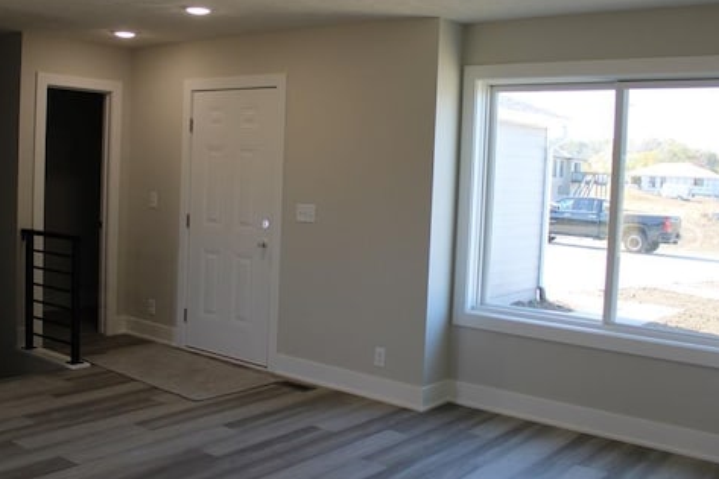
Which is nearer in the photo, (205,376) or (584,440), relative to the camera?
(584,440)

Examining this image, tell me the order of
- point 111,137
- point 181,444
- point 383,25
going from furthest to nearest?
1. point 111,137
2. point 383,25
3. point 181,444

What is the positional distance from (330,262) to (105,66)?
2.81 meters

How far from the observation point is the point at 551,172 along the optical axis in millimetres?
5074

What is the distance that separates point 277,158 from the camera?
5.70 meters

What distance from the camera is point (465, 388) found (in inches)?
205

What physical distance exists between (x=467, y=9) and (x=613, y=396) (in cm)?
243

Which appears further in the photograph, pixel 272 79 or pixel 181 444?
pixel 272 79

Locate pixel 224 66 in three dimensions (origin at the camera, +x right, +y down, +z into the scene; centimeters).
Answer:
(-105, -135, 601)

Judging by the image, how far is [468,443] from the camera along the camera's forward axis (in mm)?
4453

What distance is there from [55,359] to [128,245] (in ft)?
4.54

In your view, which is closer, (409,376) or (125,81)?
(409,376)

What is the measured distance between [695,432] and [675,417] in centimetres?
12

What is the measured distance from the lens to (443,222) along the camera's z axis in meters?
5.07

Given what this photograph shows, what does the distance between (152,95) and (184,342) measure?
6.95ft

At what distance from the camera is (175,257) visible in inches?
256

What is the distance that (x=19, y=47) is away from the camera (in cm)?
596

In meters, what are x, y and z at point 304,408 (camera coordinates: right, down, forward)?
(-0.35, 1.06, 4.95)

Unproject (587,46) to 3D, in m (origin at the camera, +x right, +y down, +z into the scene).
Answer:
(1.35, -1.15, 4.65)

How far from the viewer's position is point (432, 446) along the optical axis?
172 inches

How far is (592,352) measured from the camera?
4.74 meters

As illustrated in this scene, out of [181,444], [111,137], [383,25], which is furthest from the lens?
[111,137]

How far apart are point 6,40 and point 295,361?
11.2 feet
